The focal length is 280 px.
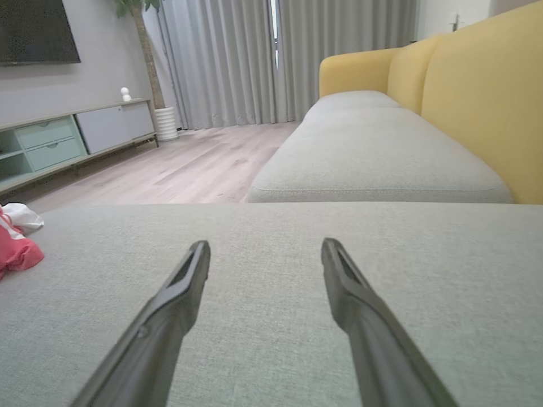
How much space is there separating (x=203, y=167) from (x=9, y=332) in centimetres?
195.2

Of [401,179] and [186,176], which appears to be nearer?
[401,179]

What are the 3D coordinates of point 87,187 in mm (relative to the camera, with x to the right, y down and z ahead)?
(-1328, -114, 1970)

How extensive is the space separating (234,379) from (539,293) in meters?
0.256

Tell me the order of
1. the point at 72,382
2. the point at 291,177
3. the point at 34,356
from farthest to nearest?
the point at 291,177 → the point at 34,356 → the point at 72,382

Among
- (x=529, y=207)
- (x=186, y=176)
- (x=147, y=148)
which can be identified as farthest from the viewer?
(x=147, y=148)

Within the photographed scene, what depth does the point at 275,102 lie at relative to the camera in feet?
12.061

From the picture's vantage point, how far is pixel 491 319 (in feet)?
0.675

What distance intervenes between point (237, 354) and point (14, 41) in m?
2.808

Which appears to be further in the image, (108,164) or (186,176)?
(108,164)

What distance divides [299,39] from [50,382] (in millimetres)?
3783

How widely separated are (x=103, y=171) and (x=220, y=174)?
1.176 m

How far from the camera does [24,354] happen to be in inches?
8.48

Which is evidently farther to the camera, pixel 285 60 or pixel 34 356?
pixel 285 60

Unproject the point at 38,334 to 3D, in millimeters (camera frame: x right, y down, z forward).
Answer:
(-213, 119, 232)

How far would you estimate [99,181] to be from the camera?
2077 mm

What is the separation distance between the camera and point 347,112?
1.372 m

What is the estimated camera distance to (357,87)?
8.544 ft

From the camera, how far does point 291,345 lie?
0.654 feet

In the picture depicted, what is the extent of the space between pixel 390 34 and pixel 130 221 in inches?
141.57

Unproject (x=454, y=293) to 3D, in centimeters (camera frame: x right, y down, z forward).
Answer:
(15.4, 7.6, 23.2)

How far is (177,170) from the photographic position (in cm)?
212.2

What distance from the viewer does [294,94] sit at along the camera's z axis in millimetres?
3591
